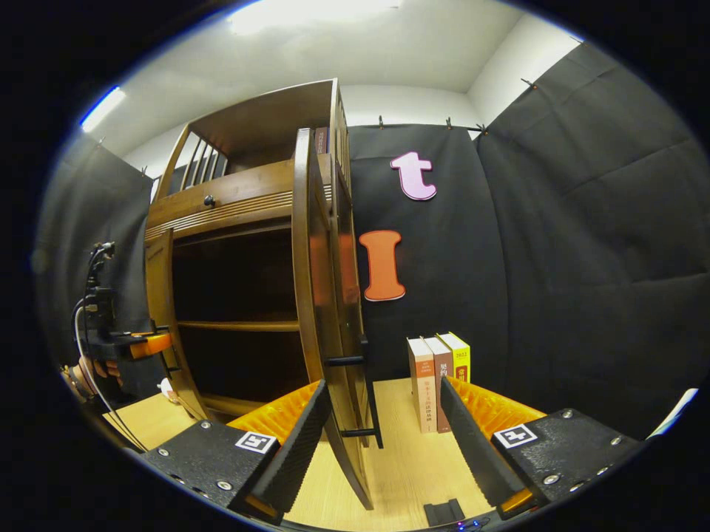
the knob camera range ... 45.1 cm.
less depth (the surface at (236, 236) vs the surface at (438, 156)) ... The surface at (236, 236).
the surface at (381, 332) ↔ the surface at (203, 165) distance ... 113.9 cm.
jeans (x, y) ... No jeans in view.
